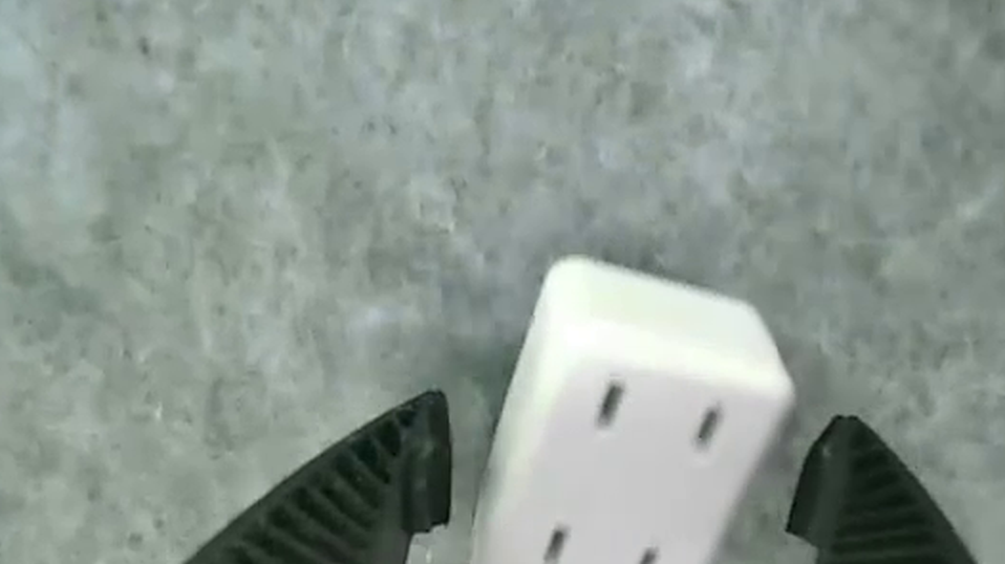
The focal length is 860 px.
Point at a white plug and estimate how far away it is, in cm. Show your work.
Location: (652, 394)
Edge pixels: (497, 430), (734, 507)
Span in the image = sqrt((734 - 497)^2 + (507 - 430)^2) = 249 px
True span: about 3.1 cm
Depth = focal length * true span / span in the image = 860 * 3.1 / 249 = 10.7 cm
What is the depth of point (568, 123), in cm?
11.8
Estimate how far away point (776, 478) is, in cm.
13.0
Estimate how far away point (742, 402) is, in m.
0.10
